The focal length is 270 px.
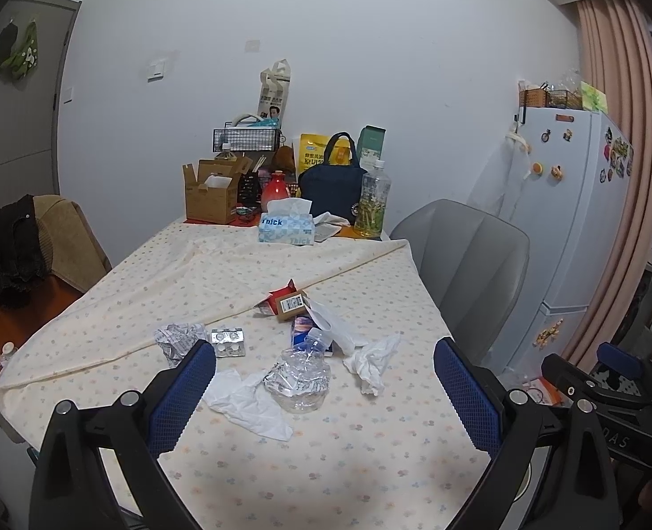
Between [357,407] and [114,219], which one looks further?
[114,219]

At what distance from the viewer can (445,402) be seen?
30.1cm

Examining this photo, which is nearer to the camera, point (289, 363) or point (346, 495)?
point (346, 495)

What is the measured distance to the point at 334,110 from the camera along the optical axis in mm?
1046

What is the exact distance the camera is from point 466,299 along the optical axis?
28.31 inches

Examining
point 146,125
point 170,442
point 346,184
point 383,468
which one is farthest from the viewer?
point 146,125

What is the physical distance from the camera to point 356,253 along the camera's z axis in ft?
2.131

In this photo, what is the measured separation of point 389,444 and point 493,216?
0.755 m

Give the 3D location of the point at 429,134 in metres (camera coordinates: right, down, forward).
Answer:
(0.475, -0.601, 1.093)

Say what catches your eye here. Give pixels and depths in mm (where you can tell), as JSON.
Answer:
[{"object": "crumpled printed paper ball", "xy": [177, 340], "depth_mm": 272}, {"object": "silver pill blister", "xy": [228, 342], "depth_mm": 324}, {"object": "flat white wrapper", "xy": [253, 407], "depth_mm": 261}, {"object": "tissue box", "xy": [286, 229], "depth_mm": 654}, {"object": "crushed clear plastic bottle", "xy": [304, 378]}, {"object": "flowered cloth", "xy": [324, 469], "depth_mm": 214}]

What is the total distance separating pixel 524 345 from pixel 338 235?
100.8cm

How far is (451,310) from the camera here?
76.6cm

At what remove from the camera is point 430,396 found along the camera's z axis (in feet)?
1.024

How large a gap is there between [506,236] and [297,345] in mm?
655

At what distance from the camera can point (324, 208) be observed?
86.9 cm

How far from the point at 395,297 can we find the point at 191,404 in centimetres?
48.7

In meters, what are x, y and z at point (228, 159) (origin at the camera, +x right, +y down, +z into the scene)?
(-0.303, -0.330, 0.772)

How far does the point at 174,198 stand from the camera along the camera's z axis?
116.8 cm
